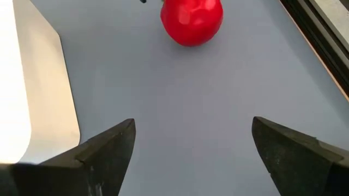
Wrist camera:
The sideways and vertical offset from the gripper's axis to the strawberry at (192, 20) is 0.7 centimetres to the right and 6.6 centimetres up.
Along the tool axis, the white tray at (22, 103) sits beyond the tool tip by 2.2 centimetres.
In this image, the white tray at (22, 103) sits on the gripper's left.
Only counting the approach direction, the strawberry at (192, 20) is forward of the fingertip plane by 10.0 centimetres.
